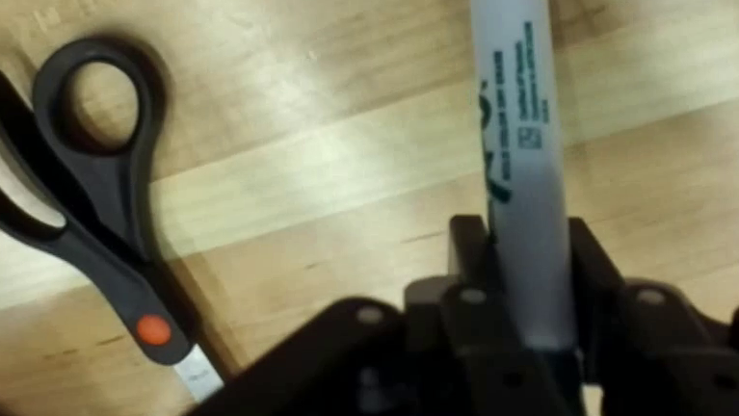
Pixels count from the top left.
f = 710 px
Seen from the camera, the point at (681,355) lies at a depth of 10.2 cm.
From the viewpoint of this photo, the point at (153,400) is 26.0 cm away.
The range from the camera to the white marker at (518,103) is 15.3 cm.
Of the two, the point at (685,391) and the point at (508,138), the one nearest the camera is the point at (685,391).
